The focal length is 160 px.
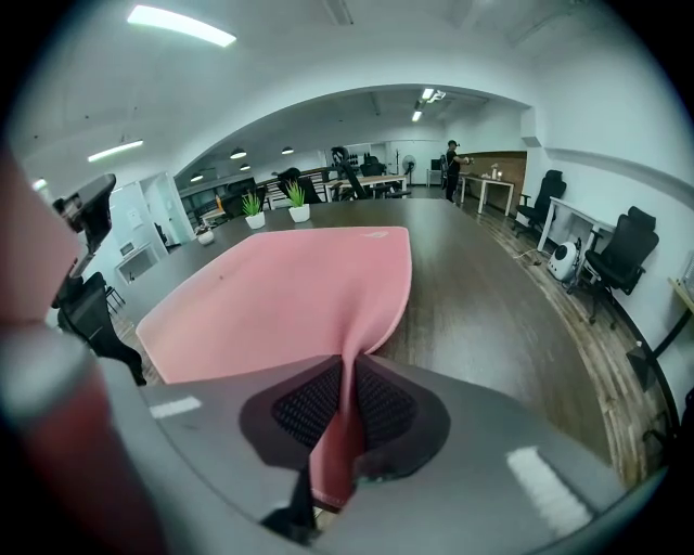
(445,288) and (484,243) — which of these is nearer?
(445,288)

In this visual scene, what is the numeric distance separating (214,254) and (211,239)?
18.3 centimetres

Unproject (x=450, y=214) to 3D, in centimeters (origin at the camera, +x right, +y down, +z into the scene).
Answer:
(30.3, -18.2, 43.1)

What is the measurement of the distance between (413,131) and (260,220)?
5725 millimetres

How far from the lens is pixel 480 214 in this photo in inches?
108.15

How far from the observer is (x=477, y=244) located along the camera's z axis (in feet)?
0.856

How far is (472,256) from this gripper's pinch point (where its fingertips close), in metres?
0.253

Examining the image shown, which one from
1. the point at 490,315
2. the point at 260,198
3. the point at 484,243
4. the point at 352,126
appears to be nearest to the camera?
the point at 490,315

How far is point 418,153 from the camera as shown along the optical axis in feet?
13.795

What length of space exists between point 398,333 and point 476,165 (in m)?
5.499

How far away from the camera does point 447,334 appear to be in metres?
0.129

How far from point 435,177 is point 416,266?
6.053m

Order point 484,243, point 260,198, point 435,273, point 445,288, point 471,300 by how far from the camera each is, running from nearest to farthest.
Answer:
point 471,300 → point 445,288 → point 435,273 → point 484,243 → point 260,198

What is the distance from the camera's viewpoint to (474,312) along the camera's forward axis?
0.465 feet

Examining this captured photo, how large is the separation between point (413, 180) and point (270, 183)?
441.9 cm

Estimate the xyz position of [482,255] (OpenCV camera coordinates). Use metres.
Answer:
(0.220, -0.032, 0.228)

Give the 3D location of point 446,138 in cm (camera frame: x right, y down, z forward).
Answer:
(300.4, -426.9, 376.2)

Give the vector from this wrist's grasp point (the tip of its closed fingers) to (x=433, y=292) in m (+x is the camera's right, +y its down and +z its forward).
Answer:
(0.103, -0.032, 0.070)

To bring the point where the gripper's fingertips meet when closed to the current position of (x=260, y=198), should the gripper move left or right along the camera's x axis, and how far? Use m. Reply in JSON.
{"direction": "left", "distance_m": 1.001}

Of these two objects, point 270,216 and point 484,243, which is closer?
point 484,243

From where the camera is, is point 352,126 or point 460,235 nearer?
point 460,235

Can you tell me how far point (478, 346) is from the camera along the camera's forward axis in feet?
0.366

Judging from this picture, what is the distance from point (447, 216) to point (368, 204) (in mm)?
308

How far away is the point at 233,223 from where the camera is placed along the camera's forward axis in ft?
2.390

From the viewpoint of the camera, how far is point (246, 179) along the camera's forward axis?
4.487 ft

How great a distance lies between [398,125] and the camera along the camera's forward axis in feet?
12.293
